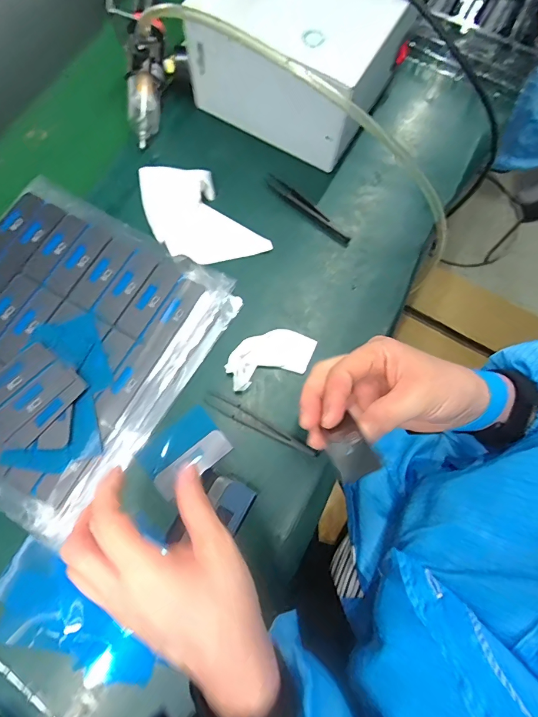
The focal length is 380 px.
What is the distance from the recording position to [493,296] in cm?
85.0

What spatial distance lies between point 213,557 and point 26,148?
0.472 m

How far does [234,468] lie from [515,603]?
0.707ft

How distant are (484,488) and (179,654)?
213 mm

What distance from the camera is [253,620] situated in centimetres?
21.9

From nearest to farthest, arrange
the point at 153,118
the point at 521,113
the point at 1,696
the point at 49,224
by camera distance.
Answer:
the point at 1,696, the point at 49,224, the point at 153,118, the point at 521,113

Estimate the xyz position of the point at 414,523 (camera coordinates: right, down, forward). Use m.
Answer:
(0.112, 0.128, 0.297)

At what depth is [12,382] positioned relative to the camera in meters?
0.322

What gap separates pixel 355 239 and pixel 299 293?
84 millimetres

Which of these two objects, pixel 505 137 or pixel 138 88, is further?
pixel 505 137

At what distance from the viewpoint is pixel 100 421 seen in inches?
12.83

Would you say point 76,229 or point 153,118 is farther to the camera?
point 153,118

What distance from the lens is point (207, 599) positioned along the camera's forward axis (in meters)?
0.210

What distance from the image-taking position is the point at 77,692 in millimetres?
293

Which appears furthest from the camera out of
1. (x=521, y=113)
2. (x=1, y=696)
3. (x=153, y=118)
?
(x=521, y=113)

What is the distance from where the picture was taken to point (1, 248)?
14.27 inches

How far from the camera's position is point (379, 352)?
0.262 m

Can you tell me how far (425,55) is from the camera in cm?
45.0

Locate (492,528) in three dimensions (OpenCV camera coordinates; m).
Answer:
(0.138, 0.105, 0.237)

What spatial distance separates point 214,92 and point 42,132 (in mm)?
204

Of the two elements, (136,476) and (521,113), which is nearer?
(136,476)

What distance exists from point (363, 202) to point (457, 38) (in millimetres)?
224

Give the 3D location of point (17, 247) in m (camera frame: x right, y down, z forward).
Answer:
(-0.236, -0.104, 0.362)
